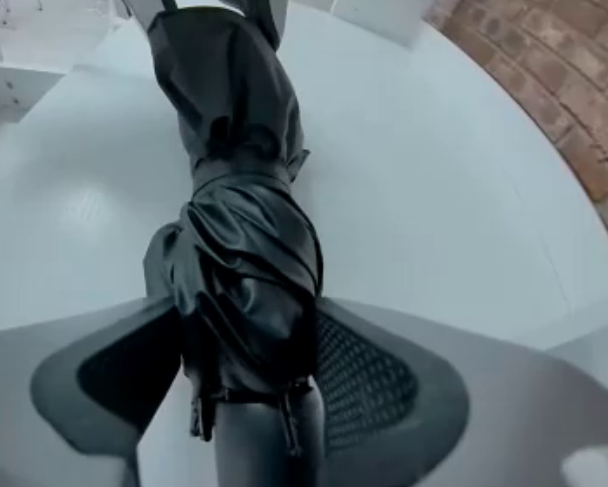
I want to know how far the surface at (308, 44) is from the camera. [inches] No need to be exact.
17 in
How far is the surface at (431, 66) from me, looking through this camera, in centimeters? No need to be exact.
56 cm
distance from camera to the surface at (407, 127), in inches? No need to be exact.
15 in
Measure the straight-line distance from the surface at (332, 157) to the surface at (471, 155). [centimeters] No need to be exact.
29 cm
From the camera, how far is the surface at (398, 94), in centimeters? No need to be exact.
44 cm
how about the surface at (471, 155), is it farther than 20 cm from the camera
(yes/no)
yes
